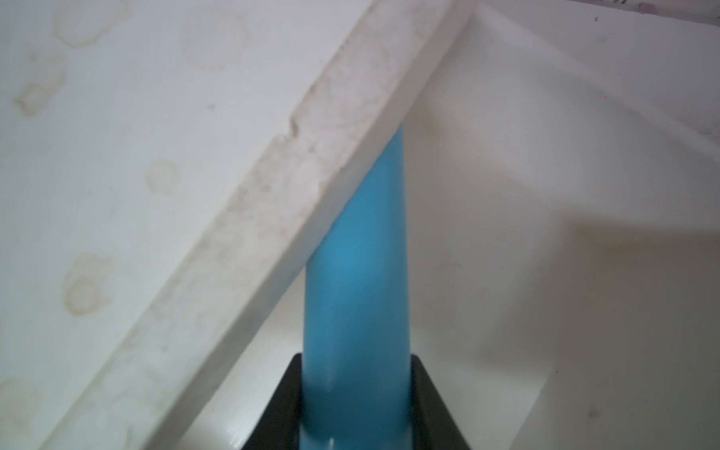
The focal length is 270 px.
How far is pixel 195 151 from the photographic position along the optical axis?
67 mm

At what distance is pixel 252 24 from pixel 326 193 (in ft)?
0.174

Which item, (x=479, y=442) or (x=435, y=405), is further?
(x=479, y=442)

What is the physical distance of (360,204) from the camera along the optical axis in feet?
0.259

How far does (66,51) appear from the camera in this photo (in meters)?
0.078

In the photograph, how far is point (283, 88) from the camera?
0.072 meters

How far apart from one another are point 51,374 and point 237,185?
64 mm

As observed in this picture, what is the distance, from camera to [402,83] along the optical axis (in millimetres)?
66

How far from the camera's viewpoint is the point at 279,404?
72 millimetres

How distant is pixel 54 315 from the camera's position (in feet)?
0.224

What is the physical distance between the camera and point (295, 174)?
6.0 cm

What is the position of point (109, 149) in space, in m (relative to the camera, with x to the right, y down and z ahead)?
(-0.066, -0.018, 0.069)

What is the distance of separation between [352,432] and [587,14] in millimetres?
486

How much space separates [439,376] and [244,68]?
27.7 centimetres

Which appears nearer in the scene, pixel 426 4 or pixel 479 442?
pixel 426 4

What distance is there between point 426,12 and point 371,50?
1.7cm

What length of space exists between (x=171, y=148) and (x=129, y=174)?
1.2 cm

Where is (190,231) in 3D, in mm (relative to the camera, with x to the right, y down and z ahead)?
(-41, 1, 64)

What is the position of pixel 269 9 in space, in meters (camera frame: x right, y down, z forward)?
(-0.026, -0.058, 0.075)

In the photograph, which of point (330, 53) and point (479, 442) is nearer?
point (330, 53)

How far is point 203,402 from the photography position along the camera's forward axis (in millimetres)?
63
